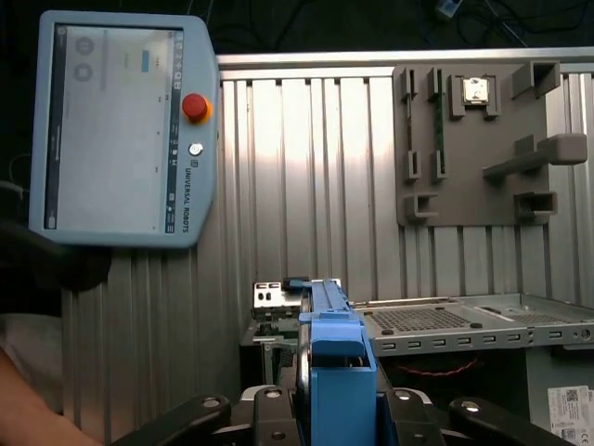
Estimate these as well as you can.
**Question:** Which is the more faraway one, the point at (299, 47) or the point at (81, 307)?
**Answer:** The point at (299, 47).

**Question:** The point at (110, 308) and the point at (81, 307): distance?
**Answer:** Approx. 3.9 cm.

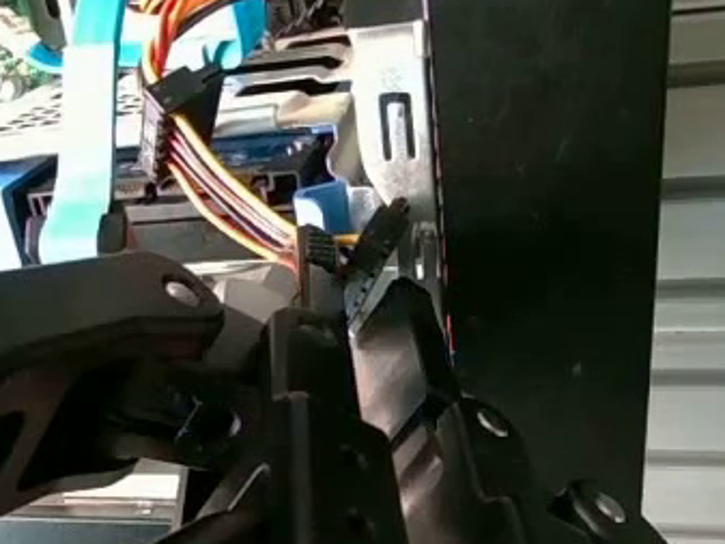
**Question:** Which is the more faraway one, the point at (448, 377) or the point at (487, 525)?
**Answer:** The point at (448, 377).

**Question:** The point at (280, 67) and the point at (52, 280): distance?
**Answer:** Approx. 14.0 cm.

